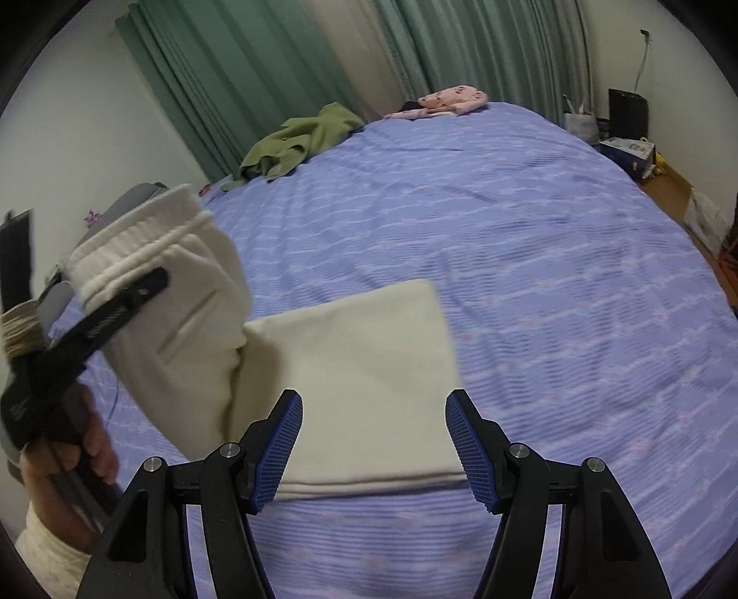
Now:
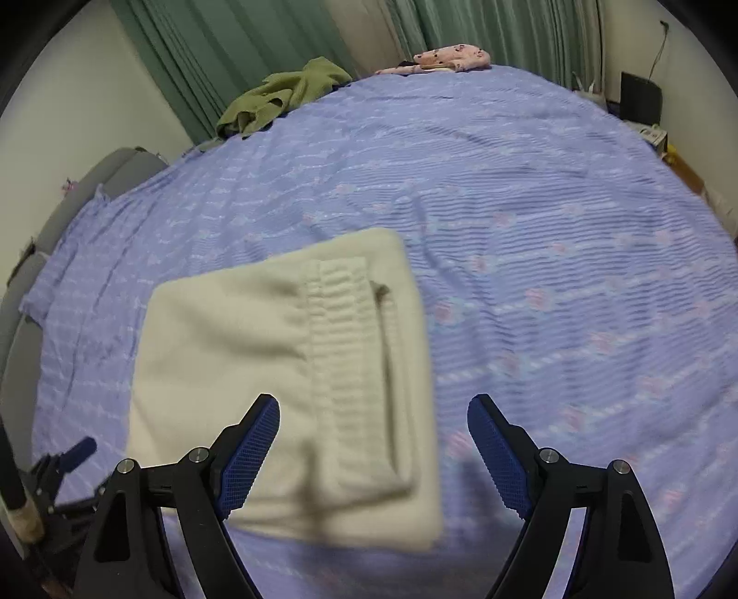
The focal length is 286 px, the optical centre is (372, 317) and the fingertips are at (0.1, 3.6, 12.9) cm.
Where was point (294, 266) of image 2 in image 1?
[355, 307]
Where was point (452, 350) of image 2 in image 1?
[473, 359]
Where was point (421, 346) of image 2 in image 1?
[450, 360]
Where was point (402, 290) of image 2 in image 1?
[437, 324]
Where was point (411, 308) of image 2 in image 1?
[447, 334]
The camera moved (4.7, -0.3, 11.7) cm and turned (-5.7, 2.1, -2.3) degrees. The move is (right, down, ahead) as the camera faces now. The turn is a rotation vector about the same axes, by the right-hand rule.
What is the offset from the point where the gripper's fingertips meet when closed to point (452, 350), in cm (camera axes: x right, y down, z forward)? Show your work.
Match in image 1: (473, 359)
Lens distortion: too large to triangulate
Depth by eye ≈ 19.9 cm
Right of the camera ≈ 5.7 cm
Down from the camera ≈ 2.4 cm
From the fingertips = (right, down, depth) - fingertips = (5.7, 2.4, 19.9) - (0.1, 3.6, 12.9) = (5.6, -1.2, 7.0) cm
Would the fingertips close on that exact spot? no
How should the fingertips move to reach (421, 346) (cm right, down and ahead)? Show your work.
Match in image 1: (450, 360)
Lens distortion: too large to triangulate
Depth by eye ≈ 19.2 cm
Right of the camera = (x - centre x) * depth / focal length = (421 - 372) * 19.2 / 286 = 3.3 cm
Down from the camera = (y - centre y) * depth / focal length = (346 - 317) * 19.2 / 286 = 1.9 cm
From the fingertips = (right, down, depth) - fingertips = (3.3, 1.9, 19.2) - (0.1, 3.6, 12.9) = (3.2, -1.7, 6.3) cm
Would the fingertips close on that exact spot? no
